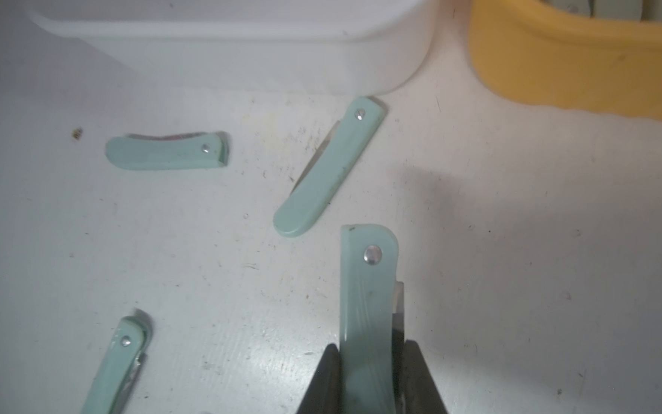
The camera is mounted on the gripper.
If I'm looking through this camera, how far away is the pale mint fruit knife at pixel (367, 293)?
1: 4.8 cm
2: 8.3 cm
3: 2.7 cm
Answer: 2
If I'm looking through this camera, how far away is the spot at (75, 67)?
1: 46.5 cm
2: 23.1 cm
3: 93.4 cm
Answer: 2
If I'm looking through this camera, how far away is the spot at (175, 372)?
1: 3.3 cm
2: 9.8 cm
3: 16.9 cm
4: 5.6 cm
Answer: 3
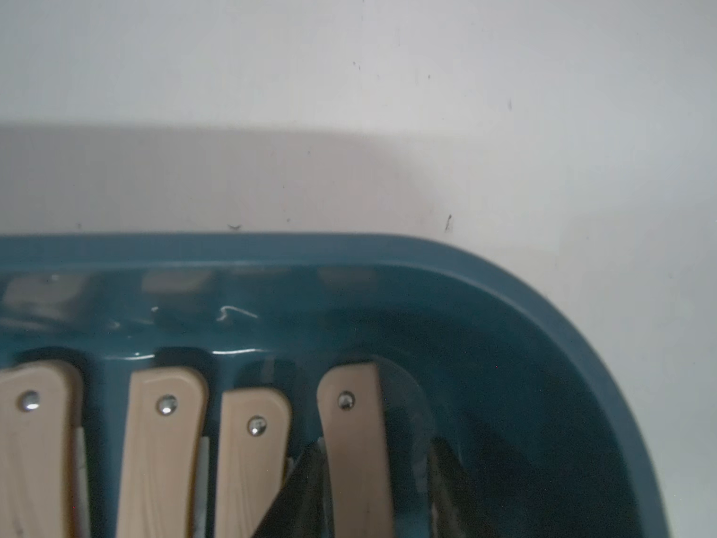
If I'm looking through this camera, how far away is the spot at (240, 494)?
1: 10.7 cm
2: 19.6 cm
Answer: 1
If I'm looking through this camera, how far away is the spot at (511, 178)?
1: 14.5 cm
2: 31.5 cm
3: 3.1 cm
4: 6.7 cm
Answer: 1
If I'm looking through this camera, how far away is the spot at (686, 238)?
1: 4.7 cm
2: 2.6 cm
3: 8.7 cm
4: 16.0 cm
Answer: 4
